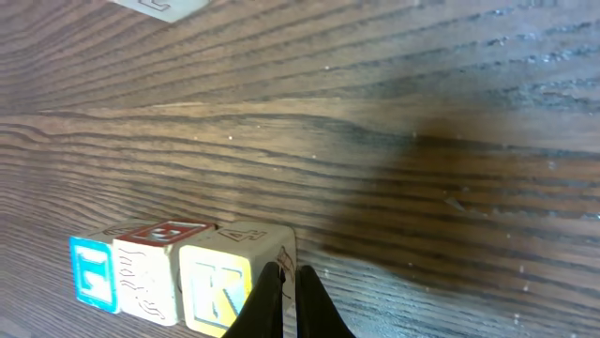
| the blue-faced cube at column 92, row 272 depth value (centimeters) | 13 |
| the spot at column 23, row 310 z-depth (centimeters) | 23 |
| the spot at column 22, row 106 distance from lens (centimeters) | 20 |
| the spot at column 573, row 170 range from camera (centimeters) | 8 |
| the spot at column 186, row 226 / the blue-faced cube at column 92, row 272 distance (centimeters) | 4 |
